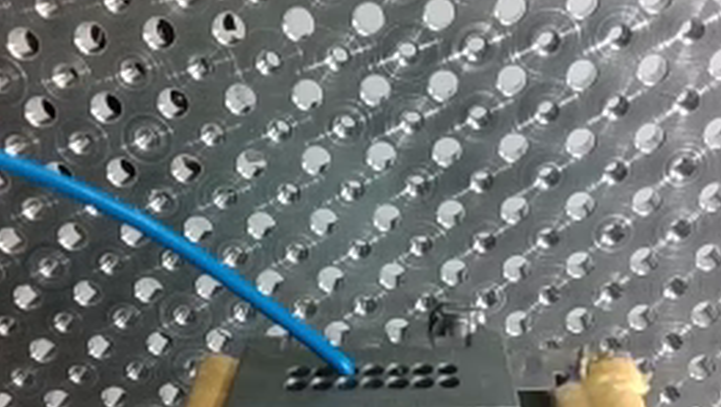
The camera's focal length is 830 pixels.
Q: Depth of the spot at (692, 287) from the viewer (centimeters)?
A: The depth is 26.1 centimeters.
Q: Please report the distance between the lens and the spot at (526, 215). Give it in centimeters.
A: I'd estimate 25.7 centimeters.
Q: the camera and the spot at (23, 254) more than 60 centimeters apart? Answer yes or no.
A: no
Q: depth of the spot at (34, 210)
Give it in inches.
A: Its depth is about 10.6 inches.
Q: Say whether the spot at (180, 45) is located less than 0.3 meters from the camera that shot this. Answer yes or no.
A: yes
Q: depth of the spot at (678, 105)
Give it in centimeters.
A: I'd say 24.3 centimeters.
